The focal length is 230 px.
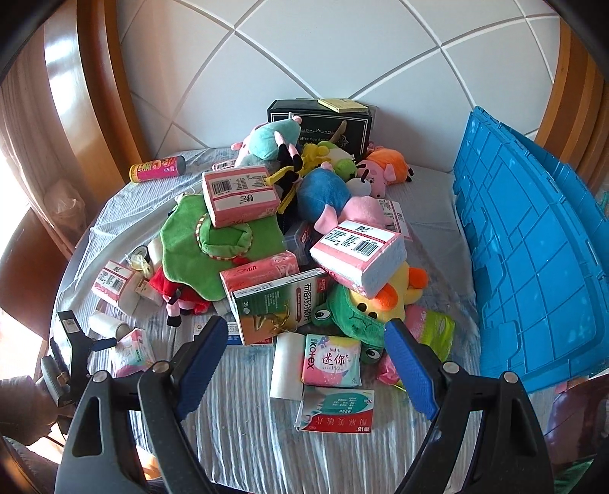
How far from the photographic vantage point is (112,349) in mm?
292

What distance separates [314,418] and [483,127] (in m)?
0.629

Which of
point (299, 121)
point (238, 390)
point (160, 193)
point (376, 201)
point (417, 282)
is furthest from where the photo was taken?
point (160, 193)

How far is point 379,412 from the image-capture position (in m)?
0.293

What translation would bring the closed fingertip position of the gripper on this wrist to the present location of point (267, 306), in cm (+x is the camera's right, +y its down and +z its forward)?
(-5.2, 3.0, 18.8)

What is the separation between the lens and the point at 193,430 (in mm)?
267

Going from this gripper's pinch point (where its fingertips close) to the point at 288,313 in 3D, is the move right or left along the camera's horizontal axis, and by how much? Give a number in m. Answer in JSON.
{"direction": "left", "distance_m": 0.024}

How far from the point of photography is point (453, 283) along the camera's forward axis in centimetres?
42.6

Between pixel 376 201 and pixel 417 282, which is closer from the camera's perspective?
pixel 417 282

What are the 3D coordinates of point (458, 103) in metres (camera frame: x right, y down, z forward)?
(0.490, -0.490, 0.500)

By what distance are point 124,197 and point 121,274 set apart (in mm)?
422

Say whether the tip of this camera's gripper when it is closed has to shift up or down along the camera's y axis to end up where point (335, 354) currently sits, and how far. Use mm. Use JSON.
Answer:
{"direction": "down", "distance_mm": 101}

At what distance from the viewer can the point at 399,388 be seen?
31.4 cm

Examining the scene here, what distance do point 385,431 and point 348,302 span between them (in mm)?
221

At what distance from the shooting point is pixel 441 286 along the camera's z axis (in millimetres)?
424

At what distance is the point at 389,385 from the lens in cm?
31.8

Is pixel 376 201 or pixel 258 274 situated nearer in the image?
pixel 258 274

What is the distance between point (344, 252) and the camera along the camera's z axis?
0.316 m

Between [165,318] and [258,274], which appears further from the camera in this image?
[165,318]

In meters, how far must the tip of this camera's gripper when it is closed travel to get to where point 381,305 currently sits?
0.207

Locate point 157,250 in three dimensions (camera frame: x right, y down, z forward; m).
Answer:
(-0.301, -0.016, 0.414)

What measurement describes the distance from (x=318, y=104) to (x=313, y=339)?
0.598 m

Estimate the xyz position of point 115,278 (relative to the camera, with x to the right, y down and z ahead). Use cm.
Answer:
(-38.8, 4.2, 36.7)

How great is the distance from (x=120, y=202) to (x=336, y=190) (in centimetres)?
71.6

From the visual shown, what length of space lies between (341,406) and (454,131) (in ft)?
2.751

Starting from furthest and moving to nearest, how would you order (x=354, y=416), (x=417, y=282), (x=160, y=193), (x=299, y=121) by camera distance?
(x=160, y=193)
(x=299, y=121)
(x=417, y=282)
(x=354, y=416)

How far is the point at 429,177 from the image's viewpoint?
2.185 feet
